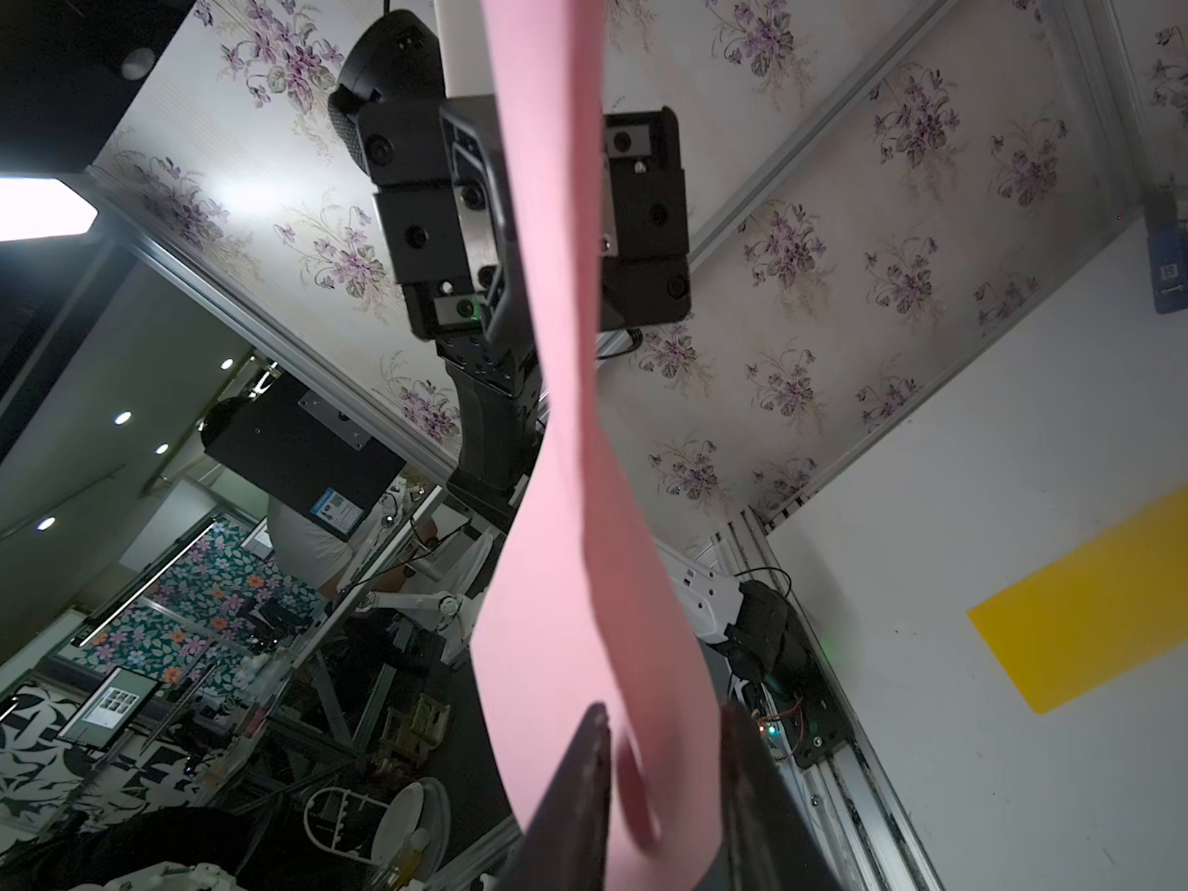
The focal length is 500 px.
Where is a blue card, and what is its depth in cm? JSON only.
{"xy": [1176, 263], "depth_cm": 56.6}
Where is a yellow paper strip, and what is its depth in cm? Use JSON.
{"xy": [1173, 572], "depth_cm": 43.0}
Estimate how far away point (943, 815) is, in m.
0.438
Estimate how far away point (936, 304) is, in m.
0.792
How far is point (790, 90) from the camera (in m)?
0.654
